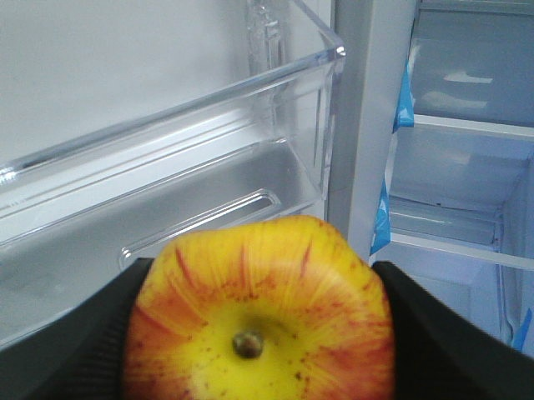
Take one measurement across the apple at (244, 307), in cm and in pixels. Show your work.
True size ≈ 5.8 cm
Edges: (133, 307), (389, 307)
Apparent size = 389 - 133 = 256 px
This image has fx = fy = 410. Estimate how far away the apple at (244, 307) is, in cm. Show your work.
Depth = focal length × true size / apparent size = 410 × 5.8 / 256 = 9.3 cm
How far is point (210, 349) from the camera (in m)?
0.072
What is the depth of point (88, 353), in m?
0.073
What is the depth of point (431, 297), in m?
0.093
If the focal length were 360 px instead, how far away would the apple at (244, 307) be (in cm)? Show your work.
Depth = focal length × true size / apparent size = 360 × 5.8 / 256 = 8.2 cm
